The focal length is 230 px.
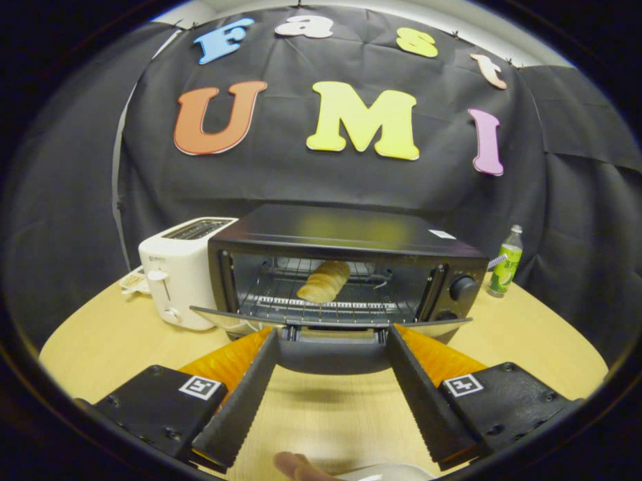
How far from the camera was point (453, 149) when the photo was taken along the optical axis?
602 millimetres

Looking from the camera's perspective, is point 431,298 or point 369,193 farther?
point 369,193

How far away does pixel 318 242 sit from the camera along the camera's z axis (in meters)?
0.225

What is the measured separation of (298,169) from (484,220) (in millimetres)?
671

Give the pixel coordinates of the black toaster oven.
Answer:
(340, 268)

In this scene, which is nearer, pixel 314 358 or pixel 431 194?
pixel 314 358

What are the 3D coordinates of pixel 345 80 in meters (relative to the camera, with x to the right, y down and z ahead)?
(0.071, -0.621, 0.574)

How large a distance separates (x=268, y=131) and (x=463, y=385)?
0.706 m

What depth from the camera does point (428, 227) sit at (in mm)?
337

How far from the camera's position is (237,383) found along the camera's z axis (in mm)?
75

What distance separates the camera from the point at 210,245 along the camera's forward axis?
0.220m

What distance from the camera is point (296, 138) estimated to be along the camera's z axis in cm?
58.8

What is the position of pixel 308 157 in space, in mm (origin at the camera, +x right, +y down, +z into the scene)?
(-37, -268, 599)

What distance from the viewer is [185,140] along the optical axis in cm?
54.9

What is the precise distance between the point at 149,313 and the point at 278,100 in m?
0.724

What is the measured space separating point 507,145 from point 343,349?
1.007 m

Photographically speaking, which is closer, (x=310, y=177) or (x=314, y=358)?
(x=314, y=358)

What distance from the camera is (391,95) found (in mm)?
587
